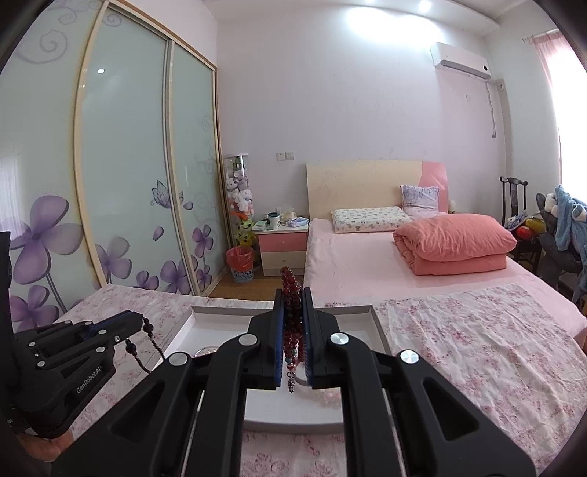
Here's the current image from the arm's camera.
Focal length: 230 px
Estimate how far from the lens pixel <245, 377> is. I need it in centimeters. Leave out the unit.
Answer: 6.2
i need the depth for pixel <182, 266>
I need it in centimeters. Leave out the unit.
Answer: 155.2
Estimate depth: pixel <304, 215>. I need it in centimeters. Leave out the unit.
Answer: 226.3
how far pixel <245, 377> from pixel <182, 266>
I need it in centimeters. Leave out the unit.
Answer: 170.5
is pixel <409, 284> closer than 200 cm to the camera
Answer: Yes.
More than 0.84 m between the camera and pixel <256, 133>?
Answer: Yes.
